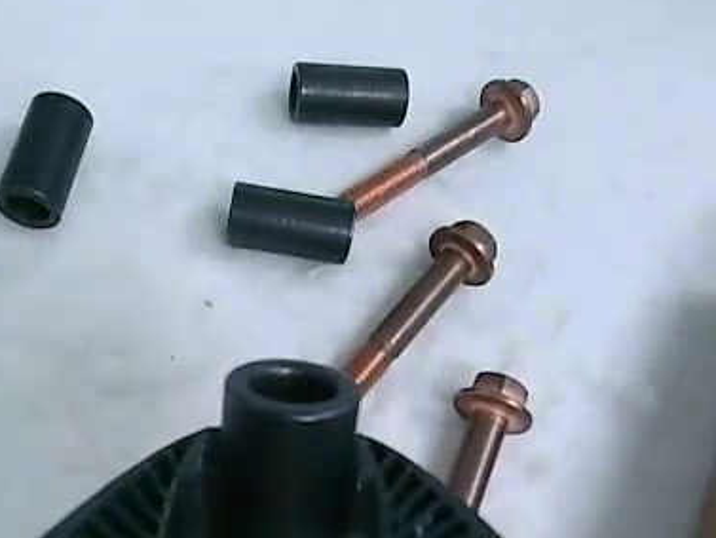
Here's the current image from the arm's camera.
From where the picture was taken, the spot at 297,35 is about 29 cm away.
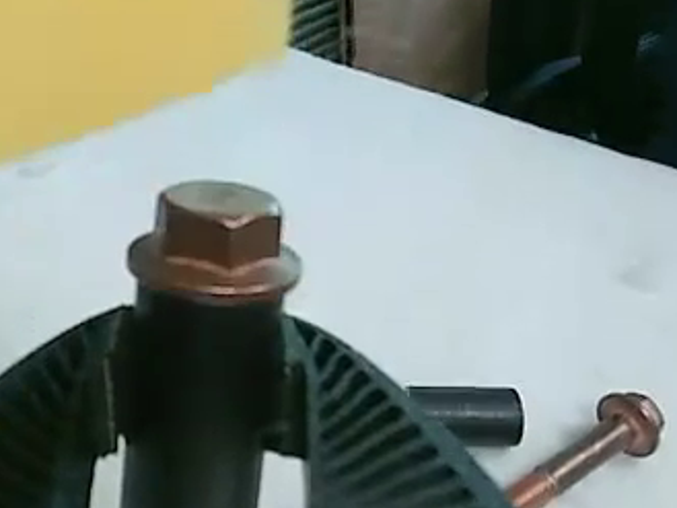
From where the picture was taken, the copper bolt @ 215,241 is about 12 cm away.
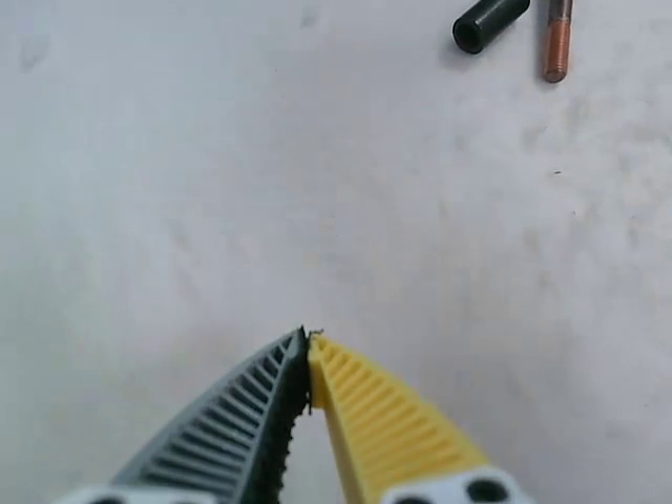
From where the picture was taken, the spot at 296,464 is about 15 cm away.
